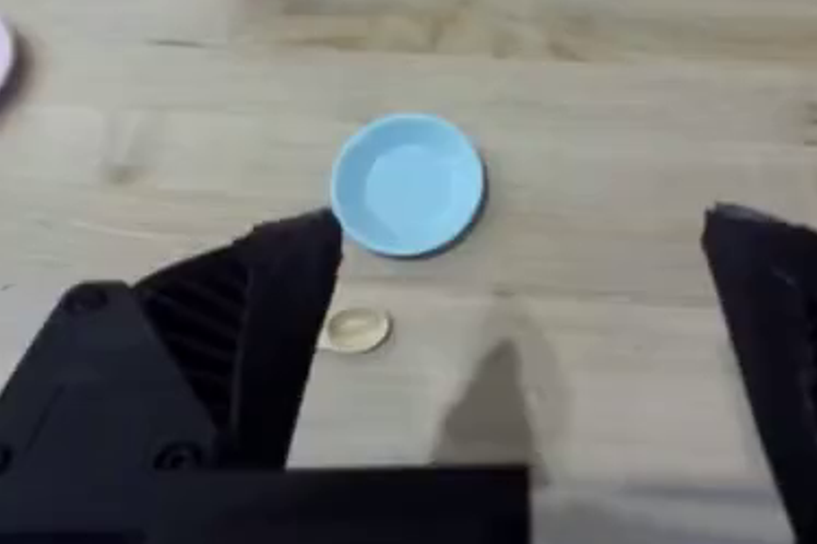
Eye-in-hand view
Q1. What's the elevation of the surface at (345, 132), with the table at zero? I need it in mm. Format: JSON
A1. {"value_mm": 0}

